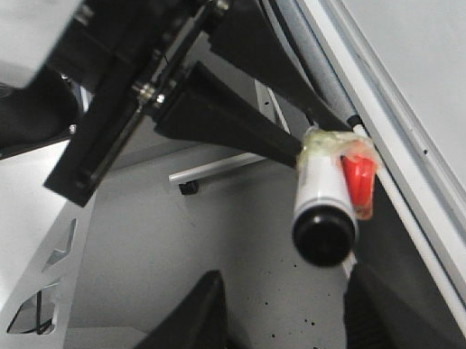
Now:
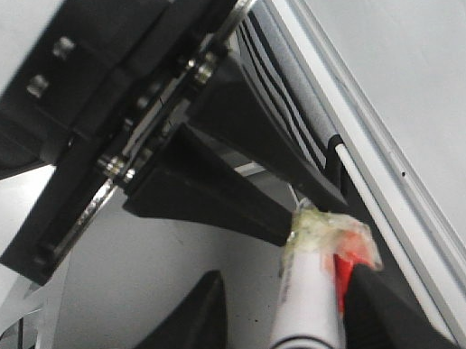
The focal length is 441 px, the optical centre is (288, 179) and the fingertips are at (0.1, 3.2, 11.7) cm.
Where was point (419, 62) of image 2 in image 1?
[447, 34]
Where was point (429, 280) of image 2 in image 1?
[447, 258]
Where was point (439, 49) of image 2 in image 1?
out of view
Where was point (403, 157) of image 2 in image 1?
[426, 135]
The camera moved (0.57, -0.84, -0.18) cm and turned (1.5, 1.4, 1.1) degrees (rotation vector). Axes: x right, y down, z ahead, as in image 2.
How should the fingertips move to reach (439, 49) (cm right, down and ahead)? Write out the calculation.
Same point in image 1: out of view, so can't triangulate
Estimated depth ≈ 22.2 cm
Right of the camera = (x − centre x) × depth ÷ focal length = (439 − 288) × 22.2 ÷ 441 = 7.6 cm
Down from the camera = (y − centre y) × depth ÷ focal length = (49 − 179) × 22.2 ÷ 441 = -6.5 cm
Offset = (right, down, depth) − fingertips = (7.6, -6.5, 22.2) − (0.1, 3.2, 11.7) = (7.5, -9.7, 10.5) cm
Would closing now pinch that exact spot? no
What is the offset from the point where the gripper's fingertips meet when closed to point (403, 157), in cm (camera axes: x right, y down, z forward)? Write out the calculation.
Same point in image 1: (426, 135)
Lens distortion: small, but the parallax is too slight for a reliable depth
Estimated depth ≈ 29.7 cm
Right of the camera = (x − centre x) × depth ÷ focal length = (403 − 288) × 29.7 ÷ 441 = 7.7 cm
Down from the camera = (y − centre y) × depth ÷ focal length = (157 − 179) × 29.7 ÷ 441 = -1.5 cm
Offset = (right, down, depth) − fingertips = (7.7, -1.5, 29.7) − (0.1, 3.2, 11.7) = (7.6, -4.7, 18.0) cm
Would closing now pinch that exact spot? no
